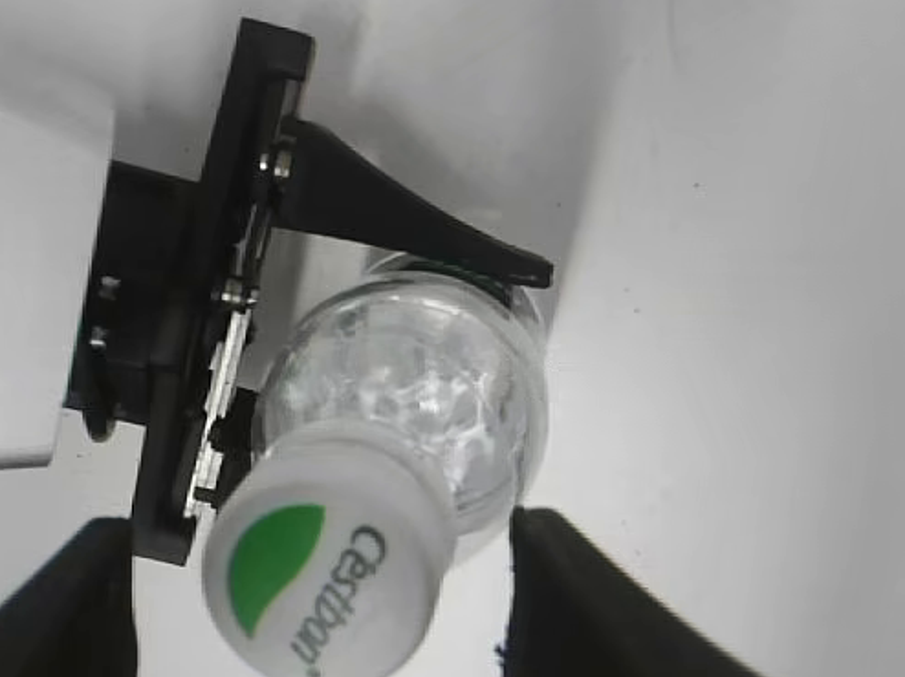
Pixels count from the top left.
- axial distance tip to the bottle shoulder located at (447,386): 4 centimeters
- gripper line to the cap located at (327,582), vertical (wrist cam): up 1 centimeter
- left or right the bottle shoulder located at (447,386): right
